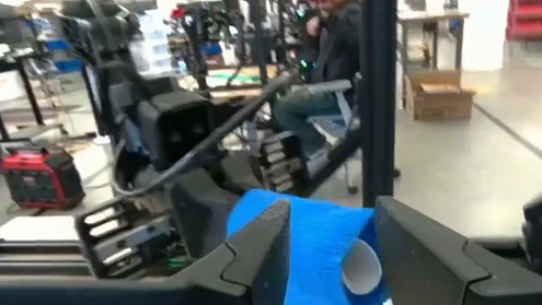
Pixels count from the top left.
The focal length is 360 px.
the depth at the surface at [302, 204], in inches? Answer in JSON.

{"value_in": 6}

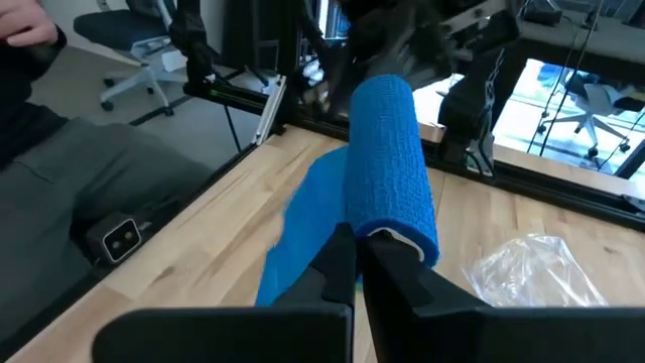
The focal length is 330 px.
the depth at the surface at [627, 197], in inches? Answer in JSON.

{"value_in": 24}

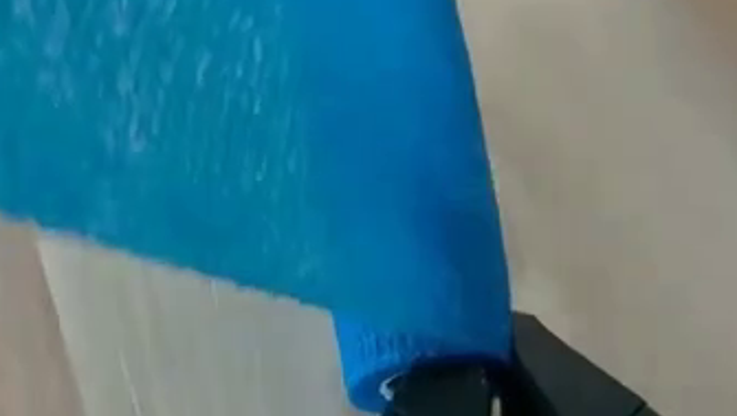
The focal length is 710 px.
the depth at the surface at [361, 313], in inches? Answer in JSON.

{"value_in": 4}

